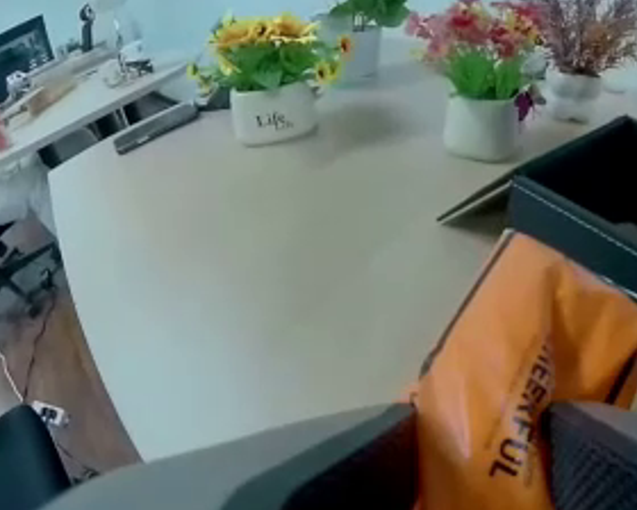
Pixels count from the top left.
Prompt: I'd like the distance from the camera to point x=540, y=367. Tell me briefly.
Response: The camera is 8.4 cm from point x=540, y=367.

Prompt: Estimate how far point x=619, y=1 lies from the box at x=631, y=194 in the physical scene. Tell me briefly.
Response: Estimated: 30.8 cm.

